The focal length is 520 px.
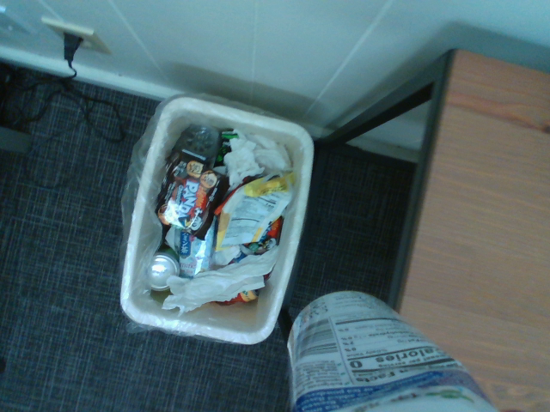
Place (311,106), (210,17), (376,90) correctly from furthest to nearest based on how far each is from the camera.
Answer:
(311,106), (376,90), (210,17)

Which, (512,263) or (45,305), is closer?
(512,263)

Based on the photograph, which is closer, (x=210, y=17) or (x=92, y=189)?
(x=210, y=17)

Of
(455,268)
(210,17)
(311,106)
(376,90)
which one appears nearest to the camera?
(455,268)

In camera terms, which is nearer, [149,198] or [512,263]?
[512,263]

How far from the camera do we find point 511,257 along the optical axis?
1.236 feet

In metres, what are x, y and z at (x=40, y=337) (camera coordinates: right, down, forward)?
(-0.409, 0.238, 0.915)

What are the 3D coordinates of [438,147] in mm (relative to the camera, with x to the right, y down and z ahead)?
(115, -38, 371)

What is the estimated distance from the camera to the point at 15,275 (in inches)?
35.67

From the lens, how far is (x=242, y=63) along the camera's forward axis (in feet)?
2.066

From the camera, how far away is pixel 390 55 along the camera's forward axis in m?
0.496

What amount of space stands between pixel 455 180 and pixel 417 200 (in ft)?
0.096

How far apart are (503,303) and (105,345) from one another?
29.05 inches

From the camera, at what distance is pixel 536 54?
0.420m

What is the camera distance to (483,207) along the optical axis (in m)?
0.373

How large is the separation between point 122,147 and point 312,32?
1.701ft

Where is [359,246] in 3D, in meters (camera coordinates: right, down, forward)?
(0.157, 0.086, 0.981)

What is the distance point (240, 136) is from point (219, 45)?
6.56 inches

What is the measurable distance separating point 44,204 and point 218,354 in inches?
15.80

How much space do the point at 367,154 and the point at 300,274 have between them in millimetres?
257

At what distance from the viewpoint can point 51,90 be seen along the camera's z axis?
2.934 ft

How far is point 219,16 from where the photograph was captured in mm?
501

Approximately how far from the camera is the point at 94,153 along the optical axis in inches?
35.57
